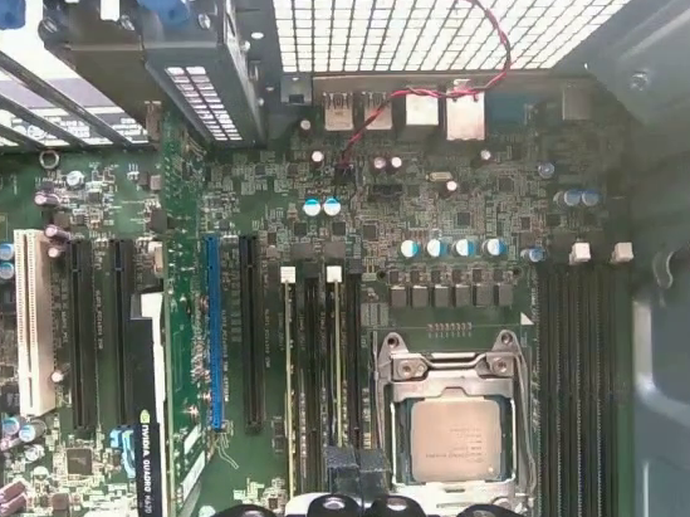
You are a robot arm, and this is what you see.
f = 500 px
How far back is pixel (495, 159) relative to pixel (684, 147), as seen by the camera?
Answer: 4.1 centimeters
depth from camera for pixel (226, 474)
Answer: 23.7 centimeters
what is distance of pixel (54, 193) to the camera
Answer: 23.5 centimeters
What's the as-the-crow-flies distance from pixel (684, 147) to pixel (54, 193)?
Answer: 28.0 centimeters
Work out how far pixel (409, 489) is from the camera's viewpoint.
Answer: 23.5 centimeters
Does pixel (301, 264) lie beyond 50 centimeters of the camera?
Answer: No
